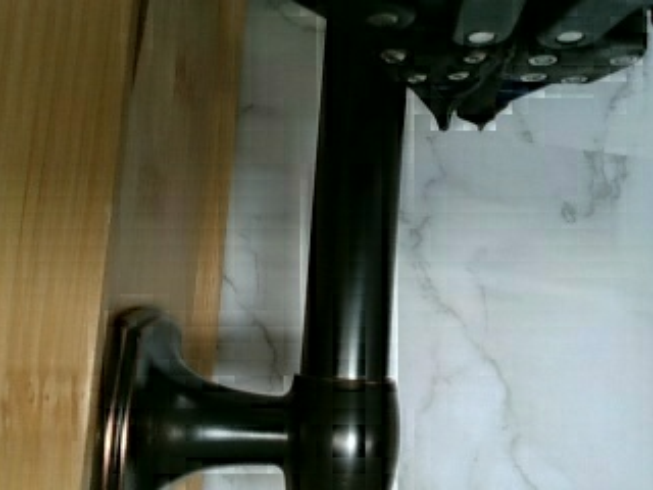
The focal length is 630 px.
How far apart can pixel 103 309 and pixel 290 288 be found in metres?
0.12

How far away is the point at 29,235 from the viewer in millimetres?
109

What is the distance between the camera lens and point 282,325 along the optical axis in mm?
222

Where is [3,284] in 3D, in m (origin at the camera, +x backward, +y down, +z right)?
(-0.108, 0.007, -0.055)

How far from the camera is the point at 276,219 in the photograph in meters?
0.23

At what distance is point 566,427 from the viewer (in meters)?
0.22

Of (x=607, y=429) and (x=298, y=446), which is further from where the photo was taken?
(x=607, y=429)

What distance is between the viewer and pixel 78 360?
107 mm

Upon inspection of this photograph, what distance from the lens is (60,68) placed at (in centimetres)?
11.2

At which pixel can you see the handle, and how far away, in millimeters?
[352, 254], 124 millimeters

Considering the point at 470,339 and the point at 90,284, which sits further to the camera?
the point at 470,339

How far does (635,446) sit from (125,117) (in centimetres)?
20.1

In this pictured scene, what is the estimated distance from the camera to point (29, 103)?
0.365 ft

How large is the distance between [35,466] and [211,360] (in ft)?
0.36

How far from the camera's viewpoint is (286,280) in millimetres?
224

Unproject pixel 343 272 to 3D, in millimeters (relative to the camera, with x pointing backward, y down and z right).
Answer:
(-124, 5, 3)

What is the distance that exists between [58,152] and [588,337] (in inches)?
7.31
